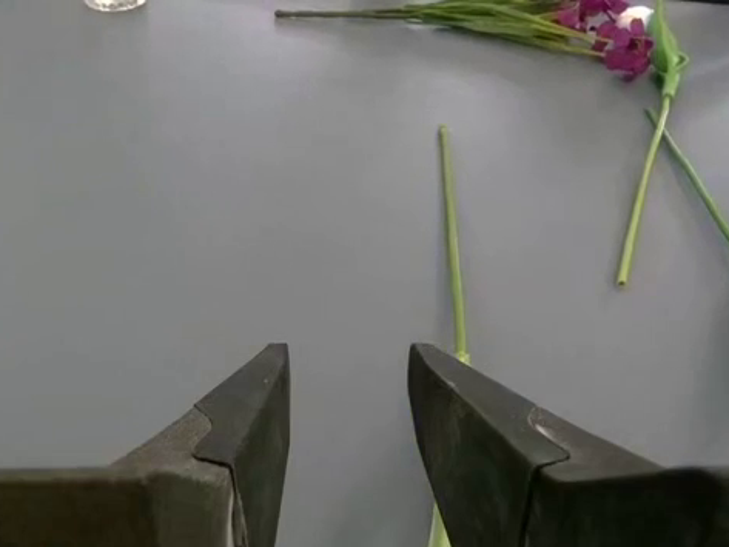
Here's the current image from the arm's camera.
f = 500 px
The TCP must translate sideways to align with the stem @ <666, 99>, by 10.0 in right.
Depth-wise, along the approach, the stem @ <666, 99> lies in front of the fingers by 11.4 in.
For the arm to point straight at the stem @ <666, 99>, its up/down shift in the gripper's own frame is 2.3 in up.
